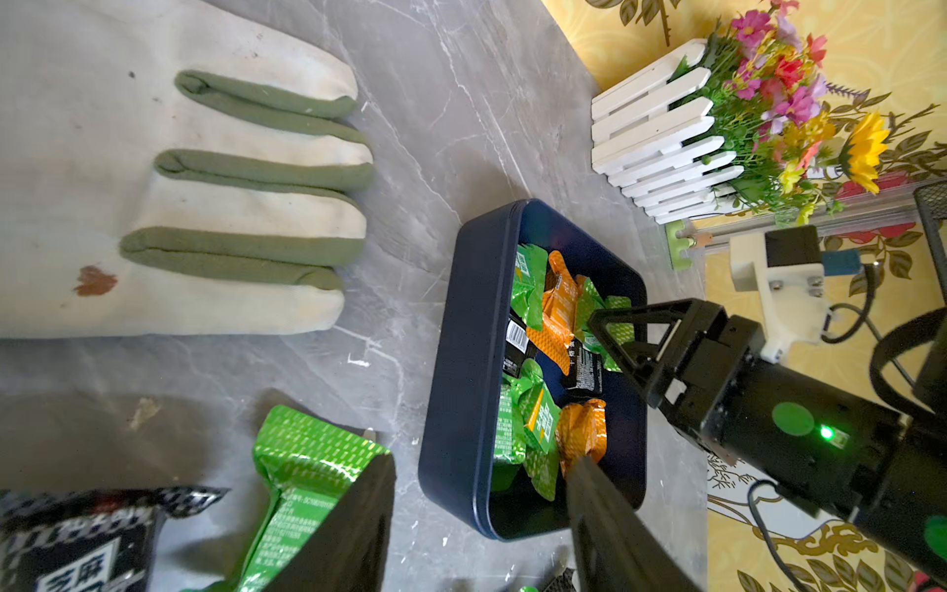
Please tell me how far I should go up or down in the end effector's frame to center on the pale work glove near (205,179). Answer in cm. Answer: 6.2 up
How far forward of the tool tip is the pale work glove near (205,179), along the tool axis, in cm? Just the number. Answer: 8.6
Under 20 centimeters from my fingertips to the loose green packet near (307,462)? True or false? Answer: true
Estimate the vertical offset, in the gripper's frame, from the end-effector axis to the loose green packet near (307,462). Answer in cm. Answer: 5.5 down
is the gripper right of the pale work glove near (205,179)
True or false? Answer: true
